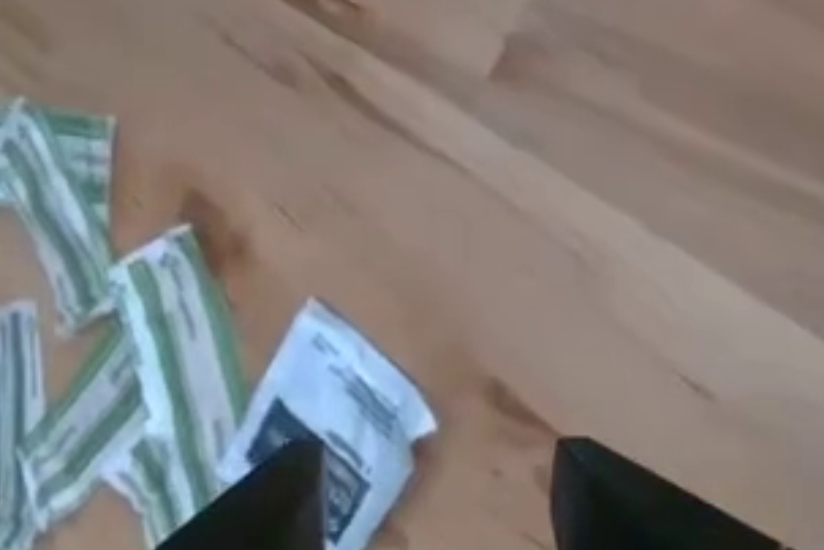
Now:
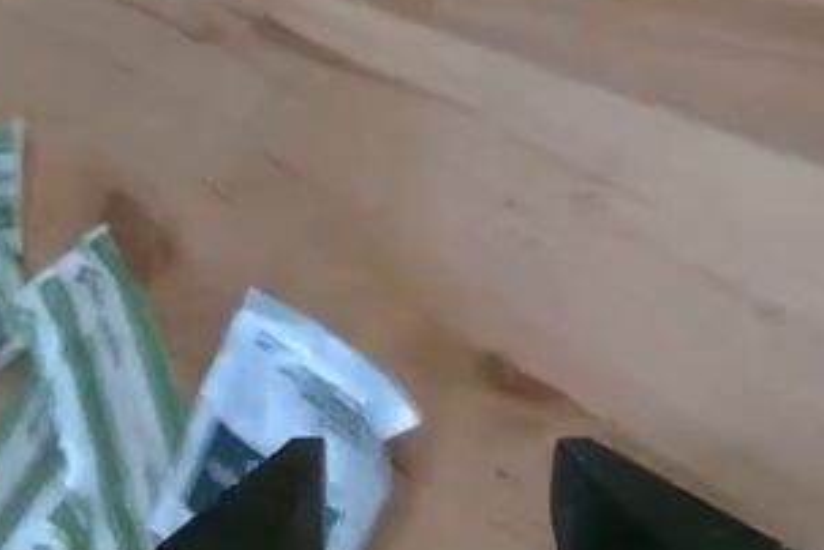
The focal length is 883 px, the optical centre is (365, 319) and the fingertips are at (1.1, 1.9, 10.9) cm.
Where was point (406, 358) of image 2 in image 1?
[431, 375]
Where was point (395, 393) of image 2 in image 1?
[421, 401]
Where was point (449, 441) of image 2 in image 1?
[458, 442]
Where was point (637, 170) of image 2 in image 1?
[615, 264]
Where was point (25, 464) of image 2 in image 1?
[108, 403]
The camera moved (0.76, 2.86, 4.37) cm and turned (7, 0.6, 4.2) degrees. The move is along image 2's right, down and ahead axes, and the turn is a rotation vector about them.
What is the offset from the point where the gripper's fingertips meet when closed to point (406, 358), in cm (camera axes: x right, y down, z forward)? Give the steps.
Same point in image 1: (431, 375)
Lens distortion: small
With the camera's turn undone = (431, 375) rotated by (-7, -0.6, -4.2) degrees = (431, 480)
Shift in y = 480 − 358 = 122 px
Pixels from centre = 480 − 319 = 161 px
Depth = (focal length × move down − pixels from centre × move ahead) / shift = (883 × 2.86 − 161 × 4.37) / 122 = (2525.38 − 703.57) / 122 = 1821.81 / 122 = 14.9 cm
Right of the camera = (x − centre x) × depth / focal length = (406 − 365) × 14.9 / 883 = 0.7 cm
Down from the camera = (y − centre y) × depth / focal length = (358 − 319) × 14.9 / 883 = 0.7 cm
Offset = (right, down, depth) − fingertips = (0.7, 0.7, 14.9) − (1.1, 1.9, 10.9) = (-0.4, -1.2, 4.0) cm
Is that point where the fingertips would close? no
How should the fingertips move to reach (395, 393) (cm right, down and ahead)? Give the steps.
Same point in image 1: (421, 401)
Lens distortion: small
With the camera's turn undone = (421, 401) rotated by (-7, -0.6, -4.2) degrees = (423, 507)
Shift in y = 507 − 393 = 114 px
Pixels from centre = 507 − 319 = 188 px
Depth = (focal length × move down − pixels from centre × move ahead) / shift = (883 × 2.86 − 188 × 4.37) / 114 = (2525.38 − 821.56) / 114 = 1703.82 / 114 = 14.9 cm
Right of the camera = (x − centre x) × depth / focal length = (395 − 365) × 14.9 / 883 = 0.5 cm
Down from the camera = (y − centre y) × depth / focal length = (393 − 319) × 14.9 / 883 = 1.2 cm
Offset = (right, down, depth) − fingertips = (0.5, 1.2, 14.9) − (1.1, 1.9, 10.9) = (-0.6, -0.7, 4.0) cm
Is that point where the fingertips would close? no
